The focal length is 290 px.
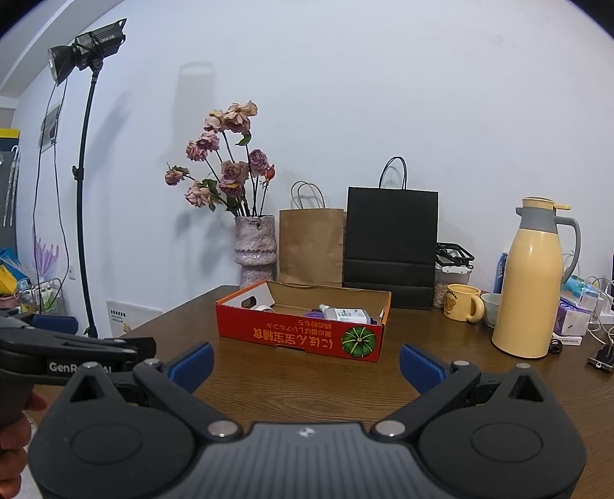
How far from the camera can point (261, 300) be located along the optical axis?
70.8 cm

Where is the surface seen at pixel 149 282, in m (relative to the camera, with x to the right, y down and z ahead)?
(-0.698, 0.023, 1.117)

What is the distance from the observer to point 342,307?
70.3 cm

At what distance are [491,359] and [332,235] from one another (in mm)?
551

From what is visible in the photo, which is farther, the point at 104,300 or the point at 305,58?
the point at 104,300

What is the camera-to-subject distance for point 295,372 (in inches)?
17.26

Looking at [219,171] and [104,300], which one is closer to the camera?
[219,171]

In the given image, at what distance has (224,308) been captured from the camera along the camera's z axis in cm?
54.3

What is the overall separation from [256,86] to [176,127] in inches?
14.33

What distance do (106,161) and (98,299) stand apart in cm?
72.8

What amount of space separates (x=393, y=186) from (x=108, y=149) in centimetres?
131.3

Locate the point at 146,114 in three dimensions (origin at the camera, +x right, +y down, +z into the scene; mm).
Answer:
(-711, -717, 956)

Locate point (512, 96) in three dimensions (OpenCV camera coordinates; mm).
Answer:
(696, -617, 634)

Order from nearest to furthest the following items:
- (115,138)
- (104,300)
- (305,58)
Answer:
1. (305,58)
2. (115,138)
3. (104,300)

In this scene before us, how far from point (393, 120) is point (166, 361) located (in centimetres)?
88.4

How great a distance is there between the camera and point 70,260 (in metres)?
1.263

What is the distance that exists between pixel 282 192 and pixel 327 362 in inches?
24.18

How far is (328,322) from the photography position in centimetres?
47.9

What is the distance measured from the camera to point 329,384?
407mm

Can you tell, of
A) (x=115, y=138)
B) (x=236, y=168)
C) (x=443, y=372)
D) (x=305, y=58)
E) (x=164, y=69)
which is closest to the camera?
(x=443, y=372)

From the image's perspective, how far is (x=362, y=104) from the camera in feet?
2.551

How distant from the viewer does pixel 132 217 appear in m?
1.075

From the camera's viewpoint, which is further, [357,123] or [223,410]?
[357,123]
